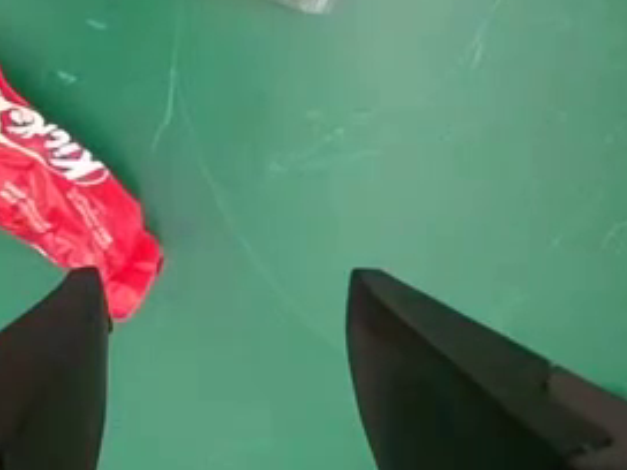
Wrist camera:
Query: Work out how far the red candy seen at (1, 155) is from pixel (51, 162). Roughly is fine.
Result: 1 centimetre
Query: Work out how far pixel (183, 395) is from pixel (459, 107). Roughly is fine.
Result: 11 centimetres
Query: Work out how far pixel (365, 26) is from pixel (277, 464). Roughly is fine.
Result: 13 centimetres
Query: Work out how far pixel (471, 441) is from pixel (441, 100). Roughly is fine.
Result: 13 centimetres
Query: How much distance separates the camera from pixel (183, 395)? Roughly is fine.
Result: 21 centimetres
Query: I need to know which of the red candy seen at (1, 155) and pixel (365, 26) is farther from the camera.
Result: pixel (365, 26)
